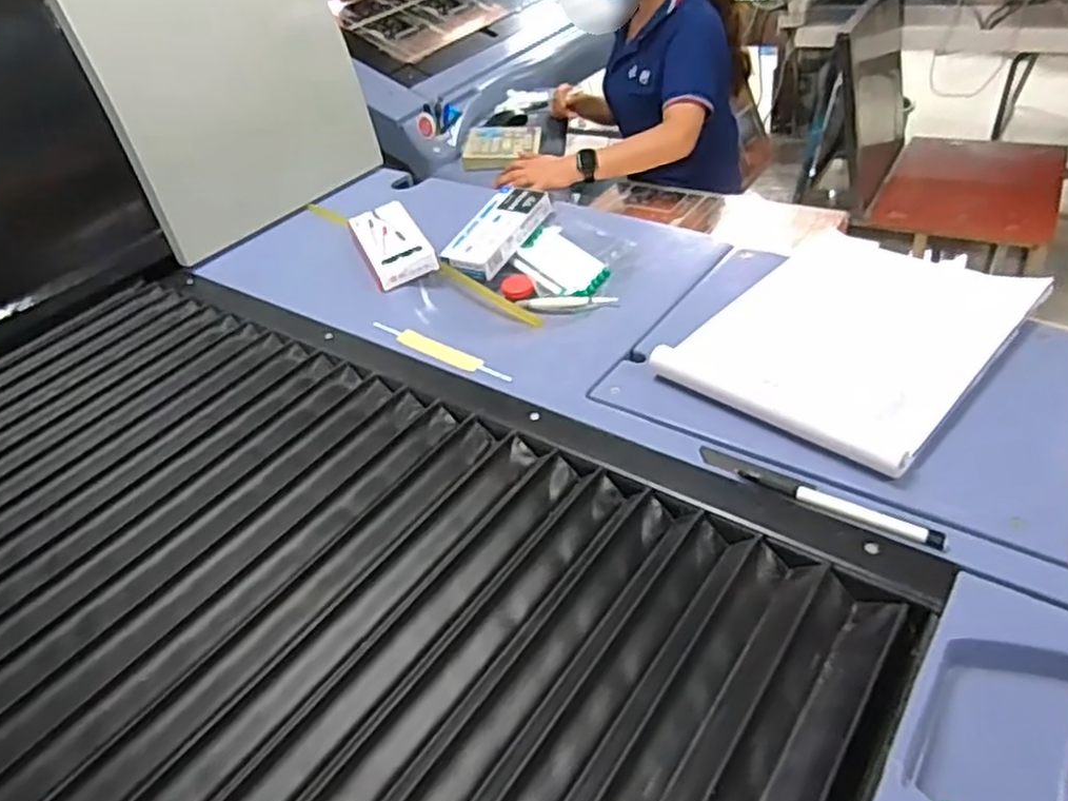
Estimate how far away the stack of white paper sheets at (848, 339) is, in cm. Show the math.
Edge pixels: (649, 364), (1051, 280)
Actual size across the view ≈ 36.4 cm
Size in the image = √((1051 - 649)² + (364 - 280)²) = 411 px
Focal length ≈ 750 px
Distance from the camera = focal length · actual size / size in the image = 750 · 36.4 / 411 = 66.4 cm
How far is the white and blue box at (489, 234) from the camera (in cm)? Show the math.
Edge pixels: (534, 191), (461, 272)
Actual size across the view ≈ 13.3 cm
Size in the image = √((534 - 461)² + (272 - 191)²) = 109 px
Distance from the camera = focal length · actual size / size in the image = 750 · 13.3 / 109 = 91.5 cm
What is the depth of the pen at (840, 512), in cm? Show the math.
Edge pixels: (736, 471), (942, 545)
Actual size across the view ≈ 15.2 cm
Size in the image = √((942 - 736)² + (545 - 471)²) = 219 px
Distance from the camera = focal length · actual size / size in the image = 750 · 15.2 / 219 = 52.1 cm
